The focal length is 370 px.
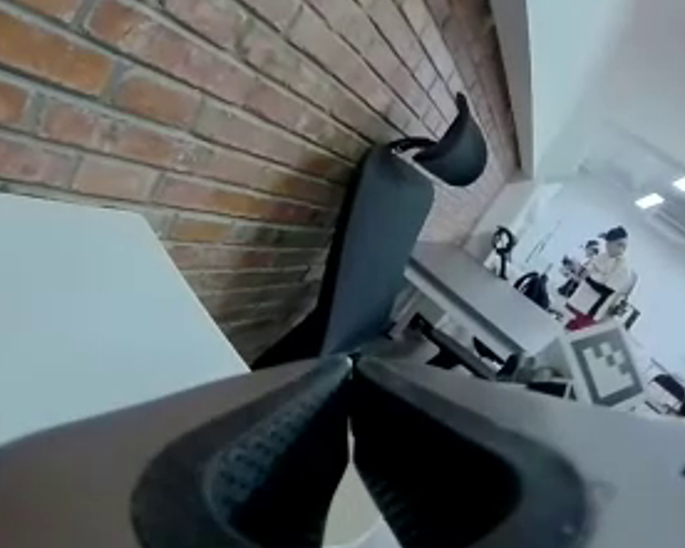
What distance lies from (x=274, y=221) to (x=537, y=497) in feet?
2.348

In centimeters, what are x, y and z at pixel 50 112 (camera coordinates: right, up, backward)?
(-30.5, 14.8, -30.5)

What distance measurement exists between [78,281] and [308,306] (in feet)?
2.896

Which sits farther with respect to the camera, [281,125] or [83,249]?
[281,125]

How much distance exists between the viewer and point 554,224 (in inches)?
220.62

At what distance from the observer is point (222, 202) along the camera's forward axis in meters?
0.590

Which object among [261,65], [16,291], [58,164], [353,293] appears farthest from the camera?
[353,293]

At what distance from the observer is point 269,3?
0.385 metres

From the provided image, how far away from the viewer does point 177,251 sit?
597 mm

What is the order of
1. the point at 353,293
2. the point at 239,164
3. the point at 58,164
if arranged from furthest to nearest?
the point at 353,293
the point at 239,164
the point at 58,164

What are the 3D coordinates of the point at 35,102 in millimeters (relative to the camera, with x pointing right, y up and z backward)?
(-311, 152, -287)

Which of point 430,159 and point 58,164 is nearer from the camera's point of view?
point 58,164

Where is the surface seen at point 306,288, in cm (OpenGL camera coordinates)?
(-10.3, -4.4, -109.4)

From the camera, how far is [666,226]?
199.48 inches

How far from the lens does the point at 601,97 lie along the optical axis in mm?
2244

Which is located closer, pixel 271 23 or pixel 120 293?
pixel 120 293

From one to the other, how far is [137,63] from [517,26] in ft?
2.680

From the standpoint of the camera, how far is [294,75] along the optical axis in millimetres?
504

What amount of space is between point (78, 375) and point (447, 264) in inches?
57.24

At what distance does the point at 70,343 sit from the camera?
28.4 centimetres

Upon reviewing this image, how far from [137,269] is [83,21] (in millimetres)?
269

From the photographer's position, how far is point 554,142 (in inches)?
93.33

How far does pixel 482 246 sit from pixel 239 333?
205.2cm
